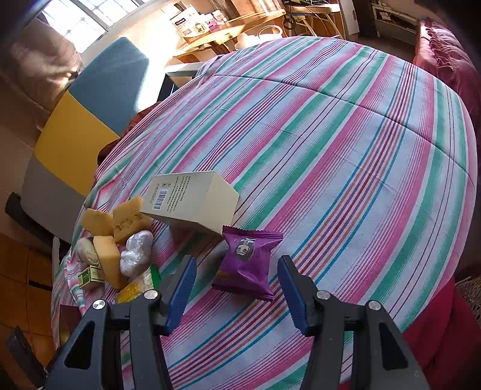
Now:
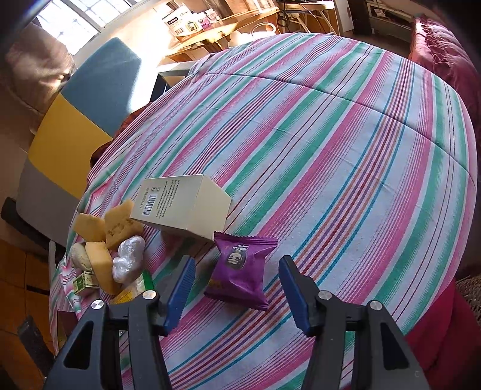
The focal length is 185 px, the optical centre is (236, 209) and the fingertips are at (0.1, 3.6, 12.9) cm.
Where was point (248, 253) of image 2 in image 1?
[255, 245]
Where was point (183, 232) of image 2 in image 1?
[194, 225]
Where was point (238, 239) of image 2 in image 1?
[246, 232]
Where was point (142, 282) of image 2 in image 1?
[150, 275]
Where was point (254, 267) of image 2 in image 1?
[260, 259]
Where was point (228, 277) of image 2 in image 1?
[237, 267]
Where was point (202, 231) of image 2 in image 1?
[211, 225]
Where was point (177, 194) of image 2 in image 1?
[188, 189]
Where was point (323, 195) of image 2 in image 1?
[326, 193]
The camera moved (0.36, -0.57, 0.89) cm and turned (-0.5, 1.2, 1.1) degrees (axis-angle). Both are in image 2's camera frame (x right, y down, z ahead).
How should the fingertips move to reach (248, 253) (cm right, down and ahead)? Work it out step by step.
In image 1: (255, 245)
Lens distortion: small
Without the rotation = (255, 245) rotated by (0.5, -1.2, -1.1) degrees = (252, 243)
Disparity in y = 243 - 253 = -10 px
Pixels from centre = 243 - 209 = 34 px
Depth = (focal length * move down - pixels from centre * move ahead) / disparity = (185 * (-0.57) - 34 * 0.89) / (-10) = (-105.45 - 30.26) / (-10) = -135.71 / (-10) = 13.6 cm
Right of the camera = (x - centre x) * depth / focal length = (248 - 236) * 13.6 / 185 = 0.9 cm
Down from the camera = (y - centre y) * depth / focal length = (253 - 209) * 13.6 / 185 = 3.2 cm
Offset = (right, down, depth) - fingertips = (0.9, 3.2, 13.6) - (0.1, 3.6, 12.9) = (0.8, -0.4, 0.7) cm
Is that point where the fingertips would close? maybe
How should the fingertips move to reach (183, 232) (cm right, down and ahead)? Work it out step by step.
In image 1: (194, 225)
Lens distortion: small
Without the rotation = (194, 225) rotated by (0.5, -1.2, -1.1) degrees = (190, 224)
Disparity in y = 224 - 232 = -8 px, too small to triangulate
Depth: about 16.5 cm
Right of the camera: about -4.9 cm
Down from the camera: about 2.2 cm
Offset = (right, down, depth) - fingertips = (-4.9, 2.2, 16.5) - (0.1, 3.6, 12.9) = (-5.0, -1.4, 3.6) cm
Is that point where the fingertips would close? no
